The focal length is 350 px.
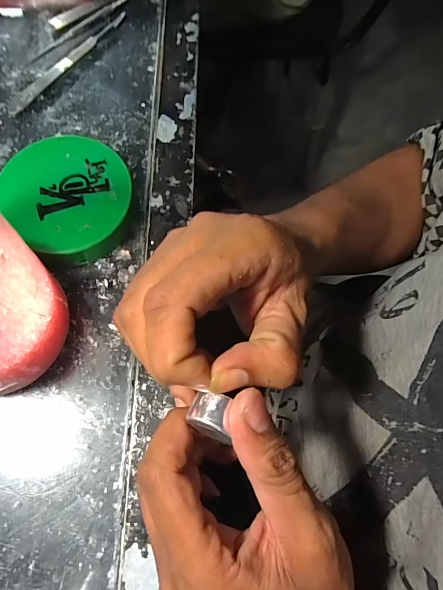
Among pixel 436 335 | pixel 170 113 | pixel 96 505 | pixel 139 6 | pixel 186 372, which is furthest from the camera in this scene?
pixel 139 6

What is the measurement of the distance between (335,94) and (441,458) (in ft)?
4.73

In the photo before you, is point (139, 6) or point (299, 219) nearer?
point (299, 219)

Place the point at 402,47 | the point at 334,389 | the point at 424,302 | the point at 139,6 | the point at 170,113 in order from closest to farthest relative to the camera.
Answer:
the point at 424,302
the point at 334,389
the point at 170,113
the point at 139,6
the point at 402,47

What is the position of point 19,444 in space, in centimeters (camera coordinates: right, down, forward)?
(-12.2, 9.1, 18.3)

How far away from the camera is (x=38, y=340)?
0.562ft

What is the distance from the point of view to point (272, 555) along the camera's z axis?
5.19 inches

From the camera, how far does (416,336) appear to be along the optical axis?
0.21 metres

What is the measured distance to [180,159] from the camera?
0.920 feet

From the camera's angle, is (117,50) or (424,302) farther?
(117,50)

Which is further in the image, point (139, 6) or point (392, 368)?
point (139, 6)

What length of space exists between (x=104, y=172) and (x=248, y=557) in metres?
0.24

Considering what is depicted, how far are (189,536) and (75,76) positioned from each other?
13.51 inches

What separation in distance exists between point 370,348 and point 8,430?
240 millimetres

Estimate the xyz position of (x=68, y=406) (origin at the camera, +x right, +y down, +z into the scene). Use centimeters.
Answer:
(-9.6, 7.0, 19.6)

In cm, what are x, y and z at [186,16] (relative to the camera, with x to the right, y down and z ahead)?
(-3.9, -25.0, 35.1)

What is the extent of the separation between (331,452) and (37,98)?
357mm

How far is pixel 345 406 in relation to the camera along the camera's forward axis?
253 mm

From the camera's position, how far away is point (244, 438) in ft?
0.42

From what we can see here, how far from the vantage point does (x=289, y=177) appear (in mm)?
1387

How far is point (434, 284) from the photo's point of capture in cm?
22.4

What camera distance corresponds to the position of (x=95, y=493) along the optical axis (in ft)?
0.59

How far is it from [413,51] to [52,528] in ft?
6.10
